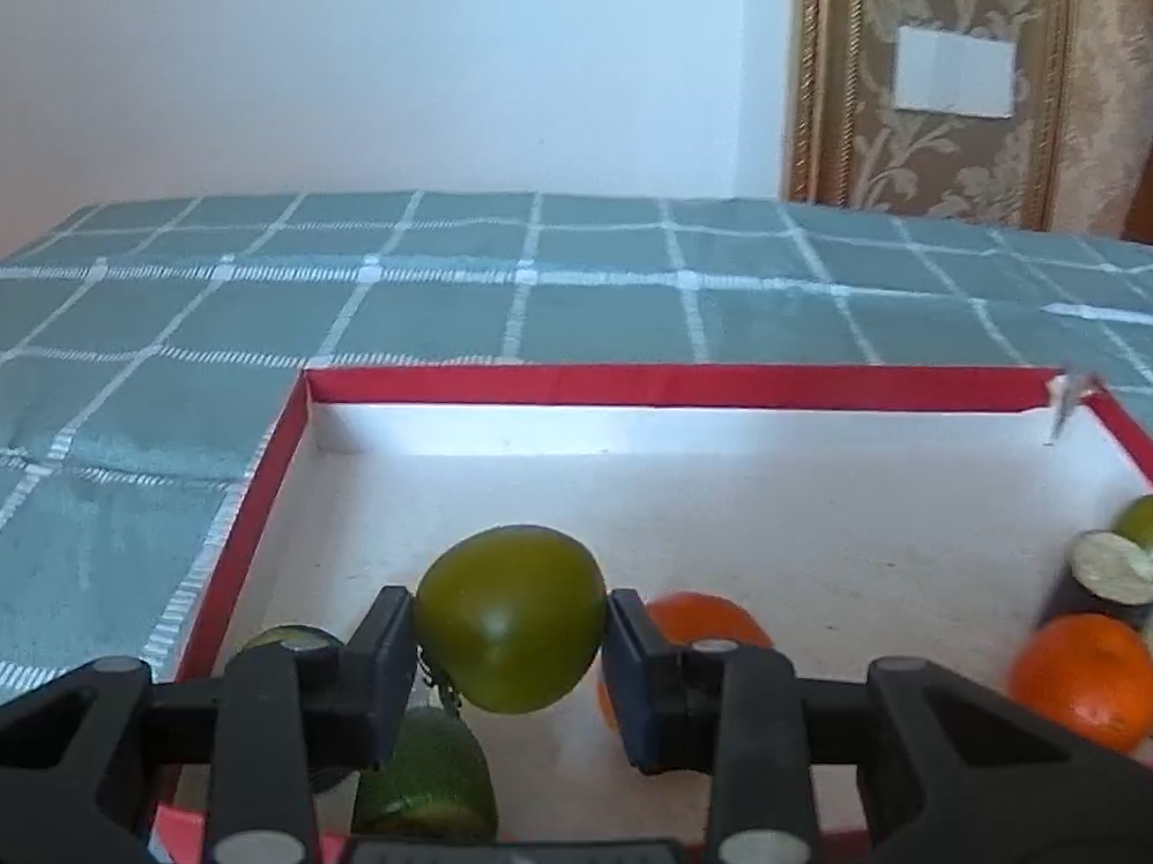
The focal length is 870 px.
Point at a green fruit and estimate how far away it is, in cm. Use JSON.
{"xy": [507, 606], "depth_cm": 12.9}
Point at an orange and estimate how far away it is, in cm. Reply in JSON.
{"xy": [1085, 675], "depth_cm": 17.8}
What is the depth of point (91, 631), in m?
0.24
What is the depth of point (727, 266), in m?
0.51
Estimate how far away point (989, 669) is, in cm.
22.1
